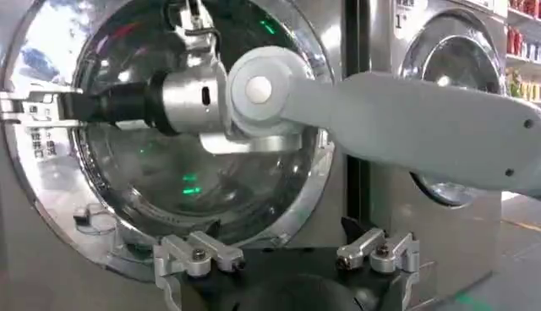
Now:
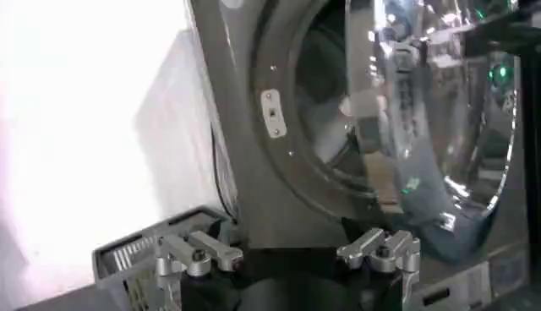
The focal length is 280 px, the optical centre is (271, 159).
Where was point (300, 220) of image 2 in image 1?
[61, 264]
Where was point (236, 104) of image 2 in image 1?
out of view
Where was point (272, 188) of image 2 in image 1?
[26, 217]
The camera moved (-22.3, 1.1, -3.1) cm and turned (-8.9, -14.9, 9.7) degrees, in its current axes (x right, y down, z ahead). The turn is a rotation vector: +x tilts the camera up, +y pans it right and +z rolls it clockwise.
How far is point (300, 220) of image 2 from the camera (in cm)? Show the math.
Match in image 1: (61, 264)
Lens distortion: small
Corrected for the turn = (61, 264) rotated by (8.9, 14.9, -9.7) degrees = (177, 229)
Parallax in x = 177 - 300 = -123 px
Pixels from centre = 177 - 271 = -94 px
Depth = (focal length · move right - pixels from centre · move ahead) / parallax = (280 · (-22.3) - (-94) · (-3.1)) / (-123) = (-6244 - 291.4) / (-123) = -6535.4 / (-123) = 53.1 cm
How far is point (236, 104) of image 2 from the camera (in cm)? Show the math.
Match in image 1: out of view, so can't triangulate
Depth ≈ 48.2 cm
